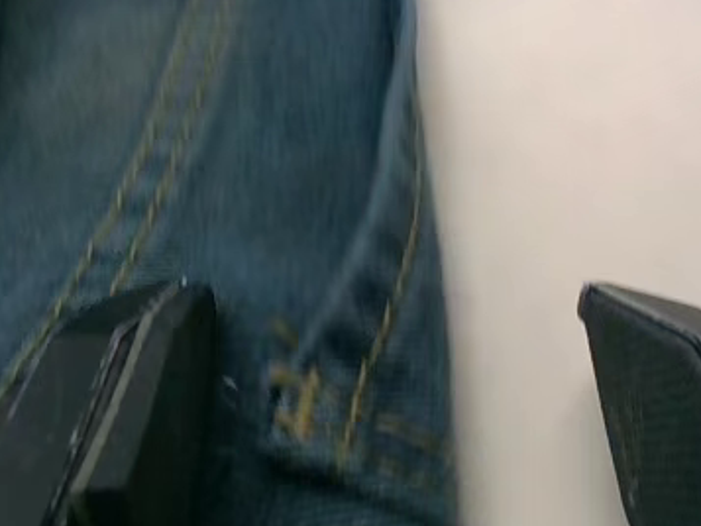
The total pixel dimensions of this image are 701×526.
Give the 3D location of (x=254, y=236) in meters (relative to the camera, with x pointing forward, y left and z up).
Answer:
(0.104, 0.013, 0.003)

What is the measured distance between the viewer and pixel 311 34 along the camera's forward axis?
0.120 metres

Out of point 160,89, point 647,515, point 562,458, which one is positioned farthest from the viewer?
point 160,89

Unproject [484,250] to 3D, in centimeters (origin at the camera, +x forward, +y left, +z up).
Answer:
(12.1, -2.1, 0.2)

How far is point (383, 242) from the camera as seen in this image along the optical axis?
9.8 cm

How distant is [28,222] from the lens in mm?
112

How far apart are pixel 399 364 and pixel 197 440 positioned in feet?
0.084

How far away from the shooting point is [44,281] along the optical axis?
0.344ft

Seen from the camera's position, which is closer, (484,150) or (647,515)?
(647,515)

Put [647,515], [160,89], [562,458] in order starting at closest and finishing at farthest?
1. [647,515]
2. [562,458]
3. [160,89]

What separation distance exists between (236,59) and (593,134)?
0.059 meters

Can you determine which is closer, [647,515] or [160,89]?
[647,515]

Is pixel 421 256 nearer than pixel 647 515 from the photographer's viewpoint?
No

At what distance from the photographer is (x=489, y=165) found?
0.427ft

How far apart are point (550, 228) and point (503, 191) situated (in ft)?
0.036

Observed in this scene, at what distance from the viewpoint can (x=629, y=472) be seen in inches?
3.11

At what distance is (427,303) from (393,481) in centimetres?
2.5

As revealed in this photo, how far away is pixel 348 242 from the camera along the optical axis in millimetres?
99

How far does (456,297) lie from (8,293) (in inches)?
2.43

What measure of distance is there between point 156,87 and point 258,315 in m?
0.049

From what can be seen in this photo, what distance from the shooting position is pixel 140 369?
0.218 feet

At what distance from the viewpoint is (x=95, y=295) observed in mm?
101

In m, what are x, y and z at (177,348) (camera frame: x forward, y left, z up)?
(0.072, 0.016, -0.008)
